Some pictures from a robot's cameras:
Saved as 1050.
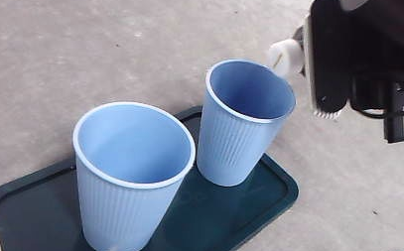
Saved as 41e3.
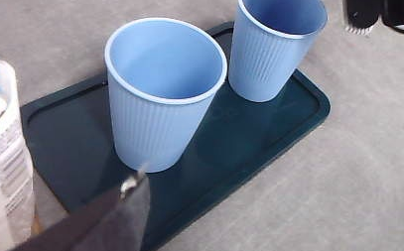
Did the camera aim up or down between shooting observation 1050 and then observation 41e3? down
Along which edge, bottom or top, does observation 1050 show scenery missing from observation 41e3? top
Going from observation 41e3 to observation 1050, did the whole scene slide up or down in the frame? down
